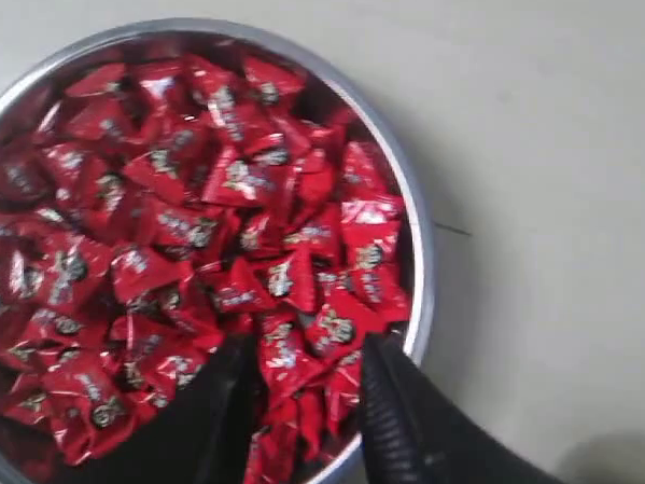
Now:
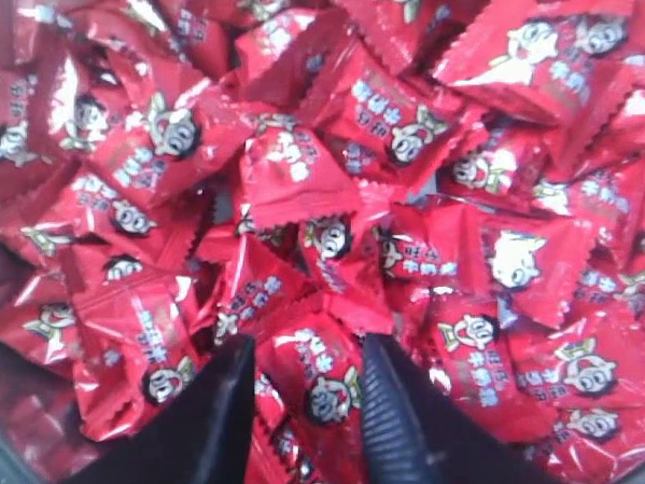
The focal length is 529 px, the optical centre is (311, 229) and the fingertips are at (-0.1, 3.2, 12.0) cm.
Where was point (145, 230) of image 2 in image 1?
[76, 330]
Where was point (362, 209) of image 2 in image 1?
[181, 277]
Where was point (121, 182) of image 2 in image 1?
[52, 303]
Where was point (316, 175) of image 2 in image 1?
[150, 266]
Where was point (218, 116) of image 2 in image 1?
[93, 253]
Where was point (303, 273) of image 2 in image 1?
[174, 329]
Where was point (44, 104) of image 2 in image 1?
[7, 278]
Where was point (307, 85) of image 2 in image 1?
[136, 224]
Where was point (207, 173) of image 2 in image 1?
[96, 284]
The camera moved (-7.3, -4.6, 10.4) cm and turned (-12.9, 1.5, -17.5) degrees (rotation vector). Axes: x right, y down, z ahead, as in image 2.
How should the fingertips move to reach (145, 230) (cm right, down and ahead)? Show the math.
Same point in image 1: (76, 330)
Lens distortion: small
Corrected for the turn = (76, 330) rotated by (12.9, -1.5, 17.5) degrees = (58, 134)
Disparity in y = 134 - 230 = -96 px
Pixels from centre = 134 - 229 = -95 px
Depth = (focal length · move down - pixels from centre · move ahead) / disparity = (529 · (-4.6) - (-95) · 10.4) / (-96) = (-2433.4 - (-988)) / (-96) = -1445.4 / (-96) = 15.1 cm
Right of the camera = (x - centre x) · depth / focal length = (145 - 311) · 15.1 / 529 = -4.7 cm
Down from the camera = (y - centre y) · depth / focal length = (230 - 229) · 15.1 / 529 = 0.0 cm
Offset = (right, down, depth) - fingertips = (-4.7, 0.0, 15.1) - (-0.1, 3.2, 12.0) = (-4.6, -3.2, 3.1) cm
Between the fingers? no
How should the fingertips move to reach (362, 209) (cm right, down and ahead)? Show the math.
Same point in image 1: (181, 277)
Lens distortion: small
Corrected for the turn = (181, 277) rotated by (12.9, -1.5, 17.5) degrees = (174, 115)
Disparity in x = 174 - 362 = -188 px
Pixels from centre = 174 - 311 = -137 px
Depth = (focal length · move right - pixels from centre · move ahead) / disparity = (529 · (-7.3) - (-137) · 10.4) / (-188) = (-3861.7 - (-1424.8)) / (-188) = -2436.9 / (-188) = 13.0 cm
Right of the camera = (x - centre x) · depth / focal length = (362 - 311) · 13.0 / 529 = 1.3 cm
Down from the camera = (y - centre y) · depth / focal length = (209 - 229) · 13.0 / 529 = -0.5 cm
Offset = (right, down, depth) - fingertips = (1.3, -0.5, 13.0) - (-0.1, 3.2, 12.0) = (1.4, -3.7, 1.0) cm
Between the fingers? no
